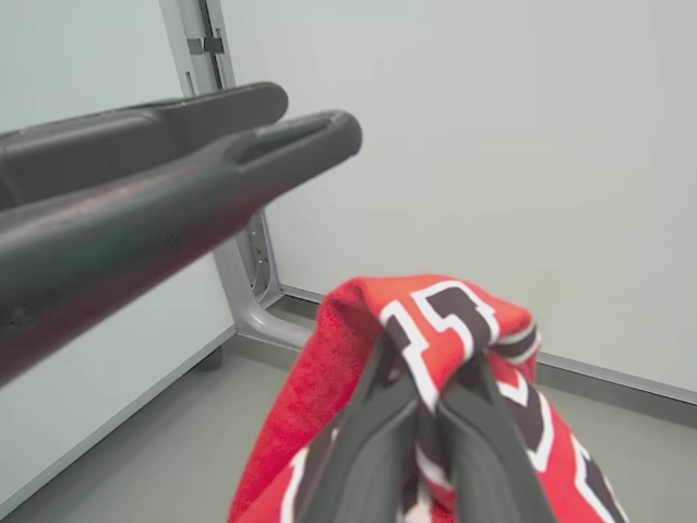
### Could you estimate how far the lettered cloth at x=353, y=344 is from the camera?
~0.110 m.

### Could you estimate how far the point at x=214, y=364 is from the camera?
~0.930 m.

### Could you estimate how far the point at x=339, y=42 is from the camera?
~0.702 m.

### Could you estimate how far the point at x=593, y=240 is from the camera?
~0.629 m.

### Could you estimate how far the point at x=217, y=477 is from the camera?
~0.728 m.

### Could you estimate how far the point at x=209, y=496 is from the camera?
~0.701 m.

